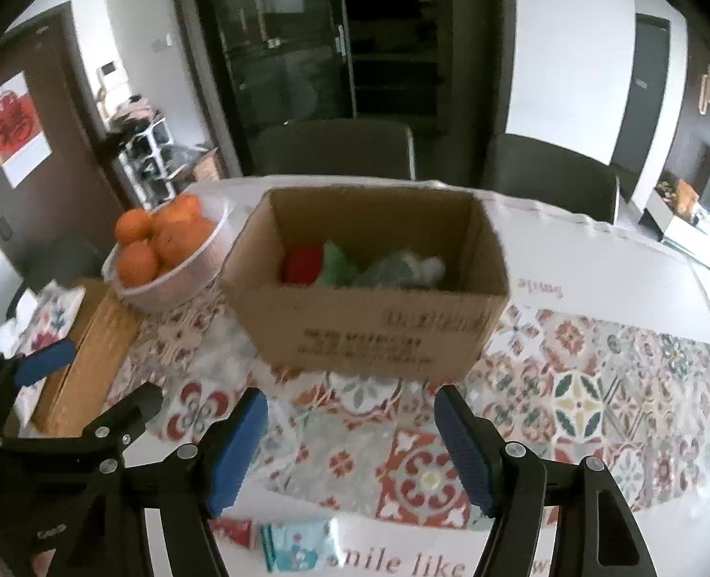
Please report the distance between the lens and the light blue packet at (295, 545).
7 in.
Please report the distance between the lens and the point at (393, 513).
9 in.
Please report the distance between the lens and the point at (405, 201).
12 in.
Please report the distance between the lens and the point at (351, 152).
24 in.
Please report the distance between the lens and the point at (229, 165).
64 in.
Please report the distance between the lens and the point at (279, 438).
11 in.
Checking: how far is the point at (132, 171) from my camera right now?
56 in.
